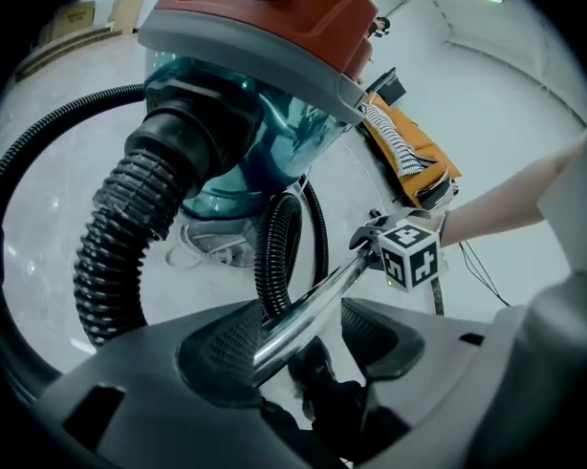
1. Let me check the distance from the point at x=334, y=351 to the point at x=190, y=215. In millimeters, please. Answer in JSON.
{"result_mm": 519}
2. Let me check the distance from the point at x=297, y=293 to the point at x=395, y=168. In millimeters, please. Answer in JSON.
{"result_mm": 1383}
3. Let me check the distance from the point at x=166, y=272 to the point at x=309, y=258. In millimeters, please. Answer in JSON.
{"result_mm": 372}
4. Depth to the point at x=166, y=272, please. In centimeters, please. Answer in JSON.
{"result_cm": 24.2}
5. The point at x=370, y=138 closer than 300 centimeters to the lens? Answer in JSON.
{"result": true}
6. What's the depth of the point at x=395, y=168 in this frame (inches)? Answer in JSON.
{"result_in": 42.5}
